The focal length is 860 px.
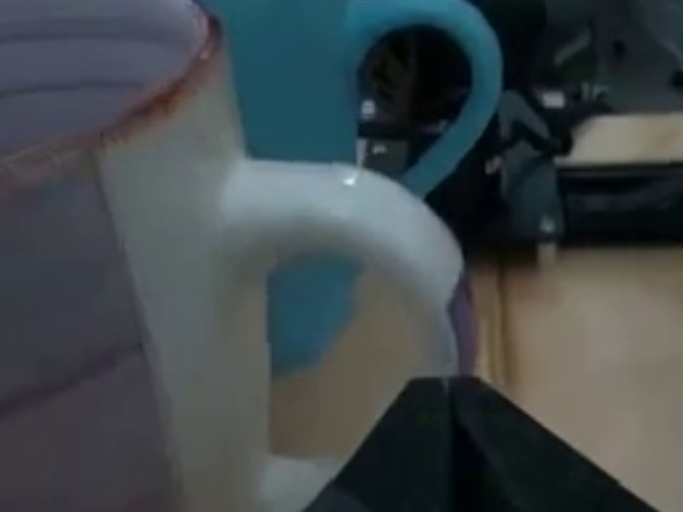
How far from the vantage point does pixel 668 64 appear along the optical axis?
253.5cm

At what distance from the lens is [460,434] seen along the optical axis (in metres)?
0.09

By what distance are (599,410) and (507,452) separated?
0.33m

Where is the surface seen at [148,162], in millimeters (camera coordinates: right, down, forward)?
(-21, -10, 93)

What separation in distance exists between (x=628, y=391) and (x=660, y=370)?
2.3 centimetres

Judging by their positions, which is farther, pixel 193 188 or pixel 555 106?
pixel 555 106

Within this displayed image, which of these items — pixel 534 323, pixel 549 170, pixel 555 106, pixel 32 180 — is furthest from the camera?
pixel 555 106

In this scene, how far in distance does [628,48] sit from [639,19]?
228 millimetres

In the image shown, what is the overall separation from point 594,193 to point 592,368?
15.2 centimetres

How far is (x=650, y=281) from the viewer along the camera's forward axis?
471mm

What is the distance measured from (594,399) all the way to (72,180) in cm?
34.9

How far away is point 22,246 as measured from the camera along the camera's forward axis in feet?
0.29

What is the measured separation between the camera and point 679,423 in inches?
14.89

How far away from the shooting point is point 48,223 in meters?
0.09

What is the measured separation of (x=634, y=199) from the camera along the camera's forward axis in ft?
1.66

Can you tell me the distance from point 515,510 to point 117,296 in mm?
49

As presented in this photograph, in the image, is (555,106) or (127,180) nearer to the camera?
(127,180)

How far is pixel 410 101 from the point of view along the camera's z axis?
0.45 m

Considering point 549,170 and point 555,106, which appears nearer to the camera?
point 549,170

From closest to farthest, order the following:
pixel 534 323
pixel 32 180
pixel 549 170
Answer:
pixel 32 180, pixel 534 323, pixel 549 170

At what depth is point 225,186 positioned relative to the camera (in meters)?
0.11

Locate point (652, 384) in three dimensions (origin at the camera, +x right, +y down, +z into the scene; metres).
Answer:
(0.150, 0.061, 0.402)

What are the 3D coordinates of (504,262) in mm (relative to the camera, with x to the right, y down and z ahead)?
(97, 4, 502)
